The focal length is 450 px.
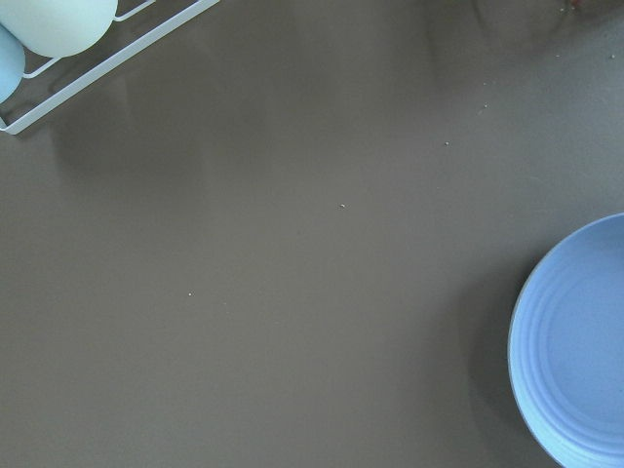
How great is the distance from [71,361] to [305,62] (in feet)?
1.034

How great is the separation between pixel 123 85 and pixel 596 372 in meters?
0.463

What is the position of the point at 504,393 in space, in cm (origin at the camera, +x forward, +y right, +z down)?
(38.1, 16.1, 13.2)

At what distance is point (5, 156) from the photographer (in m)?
0.376

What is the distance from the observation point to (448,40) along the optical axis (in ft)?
1.260

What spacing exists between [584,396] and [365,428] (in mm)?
185

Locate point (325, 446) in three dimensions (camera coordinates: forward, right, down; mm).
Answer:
(376, 11, 174)

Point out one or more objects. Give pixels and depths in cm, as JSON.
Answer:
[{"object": "plate", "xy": [575, 352], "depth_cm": 37.9}]

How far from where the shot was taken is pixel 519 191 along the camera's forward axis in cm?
38.3

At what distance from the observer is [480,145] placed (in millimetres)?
383

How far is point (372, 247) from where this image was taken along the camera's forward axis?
380mm

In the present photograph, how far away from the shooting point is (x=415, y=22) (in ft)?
1.259

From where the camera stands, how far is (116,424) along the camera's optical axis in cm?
37.3

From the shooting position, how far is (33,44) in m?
0.284

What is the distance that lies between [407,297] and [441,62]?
0.201 meters
